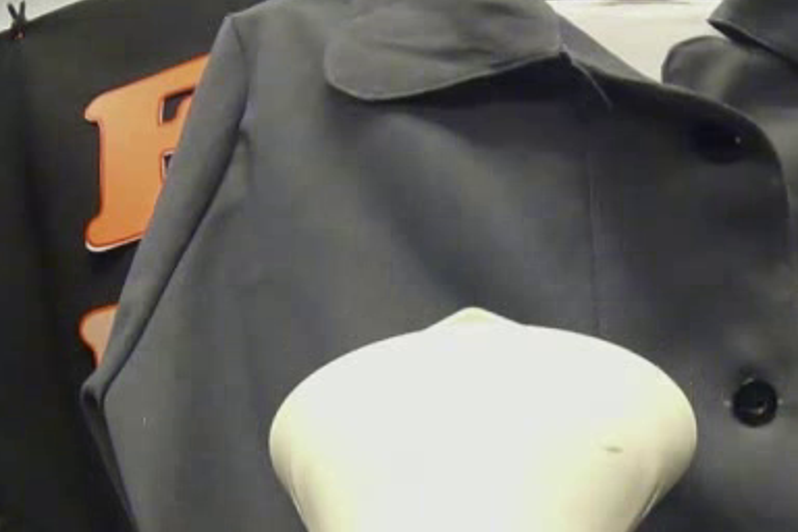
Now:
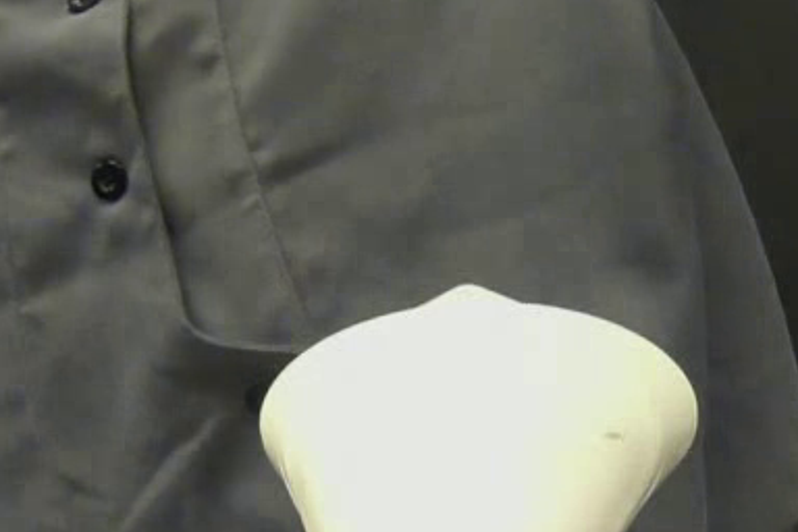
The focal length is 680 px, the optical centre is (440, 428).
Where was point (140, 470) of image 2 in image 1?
out of view
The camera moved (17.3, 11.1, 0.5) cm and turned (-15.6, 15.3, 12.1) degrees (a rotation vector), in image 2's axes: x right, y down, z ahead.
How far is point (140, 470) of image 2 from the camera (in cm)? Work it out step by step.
Same point in image 1: out of view, so can't triangulate
Estimated depth ≈ 23.6 cm
